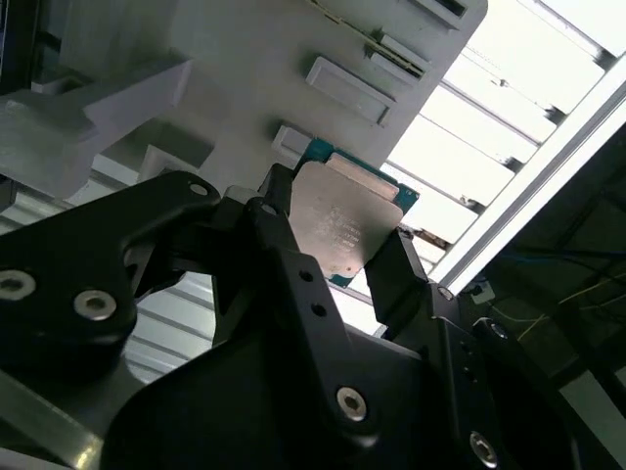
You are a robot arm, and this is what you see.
please estimate depth for the cpu seen at (x=342, y=220)
Give it in centimeters.
roughly 14.4 cm
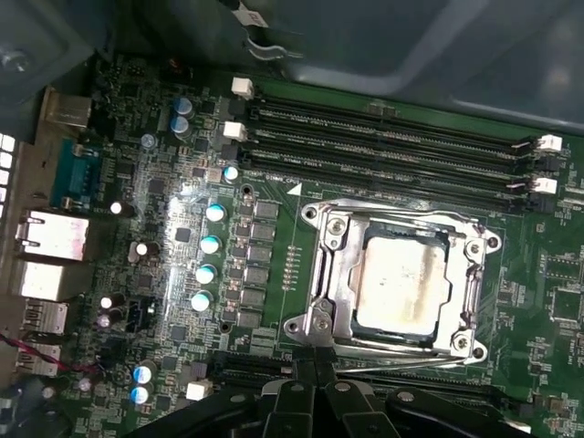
please estimate depth for pixel (x=146, y=224)
Give it in centimeters.
roughly 17.3 cm
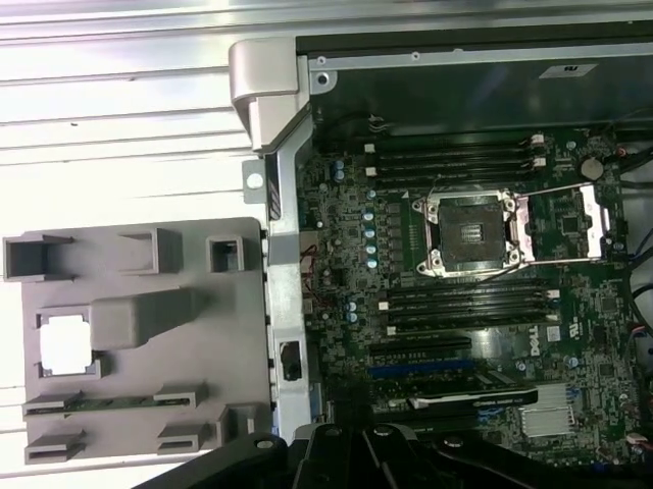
please estimate depth for pixel (x=263, y=64)
Give it in centimeters.
roughly 21.0 cm
